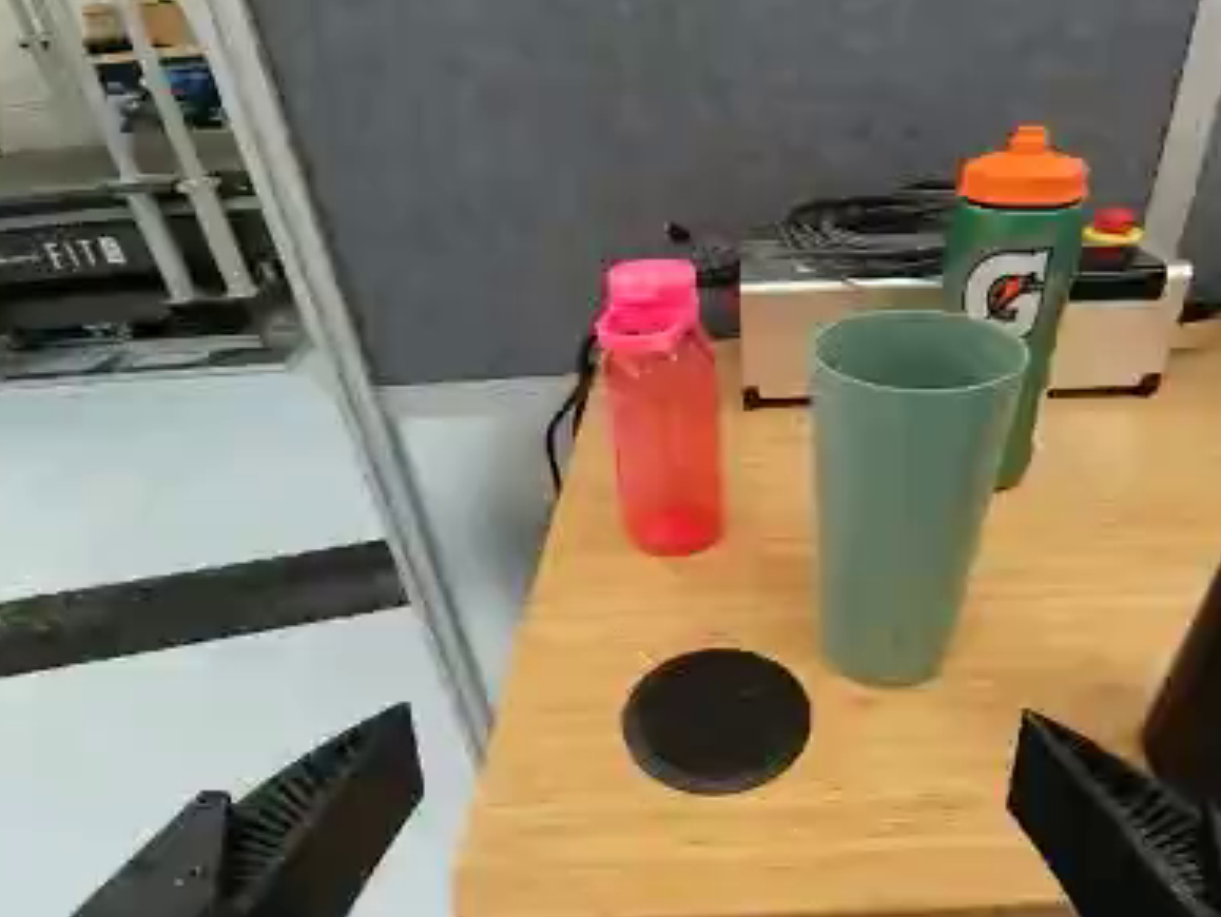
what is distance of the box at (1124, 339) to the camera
Roughly 23.6 in.

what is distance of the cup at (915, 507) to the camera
Roughly 12.4 in.

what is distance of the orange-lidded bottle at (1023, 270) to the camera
Roughly 17.0 in.

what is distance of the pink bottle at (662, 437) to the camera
Roughly 17.2 in.

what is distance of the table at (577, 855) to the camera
Roughly 12.6 in.

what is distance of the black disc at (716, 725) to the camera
Roughly 14.5 in.

